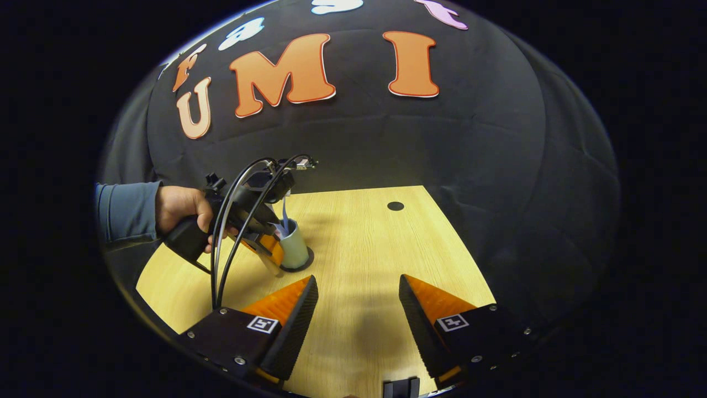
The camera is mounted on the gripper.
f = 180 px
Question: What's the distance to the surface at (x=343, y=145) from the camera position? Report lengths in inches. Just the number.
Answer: 21.6

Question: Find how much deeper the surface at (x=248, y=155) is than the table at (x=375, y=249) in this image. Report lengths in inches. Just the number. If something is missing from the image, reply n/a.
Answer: 7.4

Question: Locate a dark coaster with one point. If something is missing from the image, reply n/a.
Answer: (x=308, y=262)

